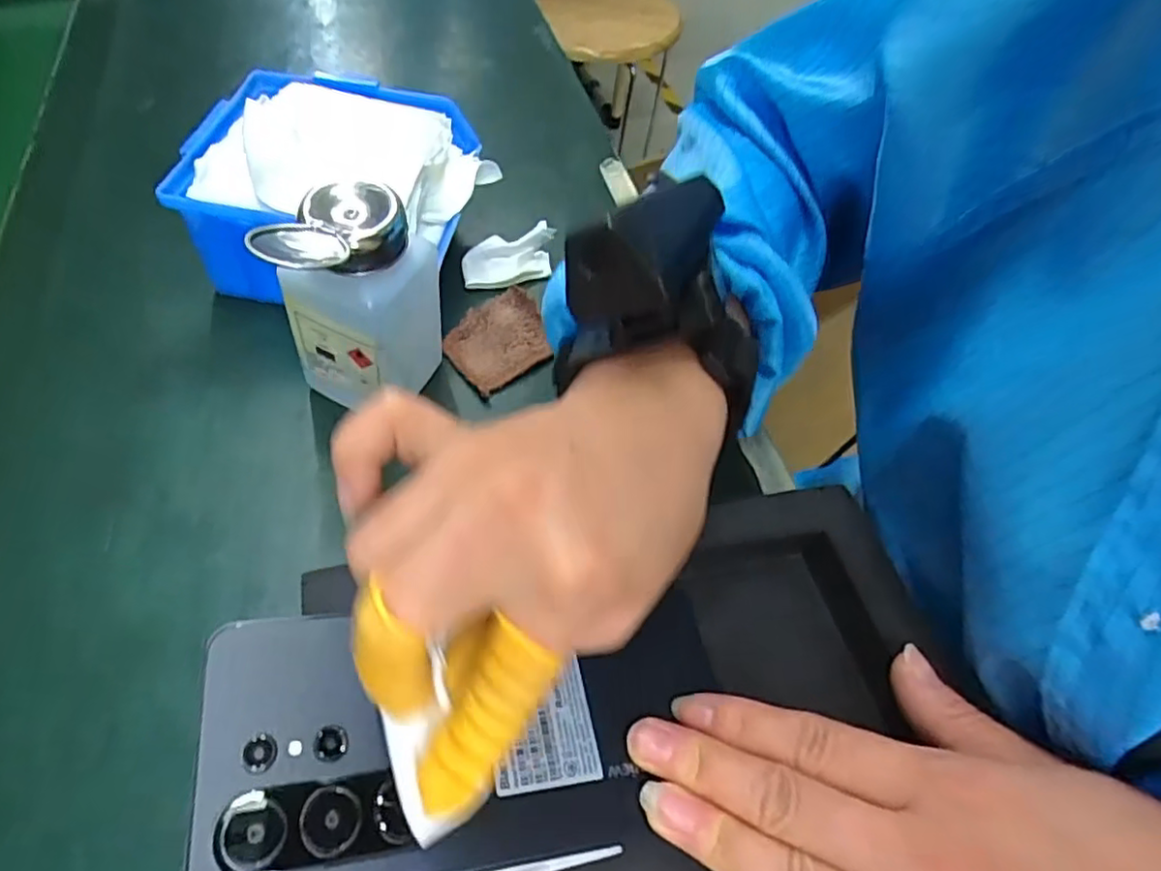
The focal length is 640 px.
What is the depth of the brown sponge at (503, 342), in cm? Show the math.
Edges: (446, 357), (535, 300)
True size ≈ 5.6 cm
Size in the image = √((535 − 446)² + (357 − 300)²) = 106 px
Depth = focal length × true size / size in the image = 640 × 5.6 / 106 = 33.8 cm
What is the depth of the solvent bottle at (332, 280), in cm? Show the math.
Edges: (323, 185), (415, 392)
True size ≈ 9.9 cm
Size in the image = √((415 − 323)² + (392 − 185)²) = 227 px
Depth = focal length × true size / size in the image = 640 × 9.9 / 227 = 27.9 cm
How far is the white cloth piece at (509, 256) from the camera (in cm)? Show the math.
Edges: (461, 259), (553, 237)
True size ≈ 5.5 cm
Size in the image = √((553 − 461)² + (259 − 237)²) = 95 px
Depth = focal length × true size / size in the image = 640 × 5.5 / 95 = 37.1 cm
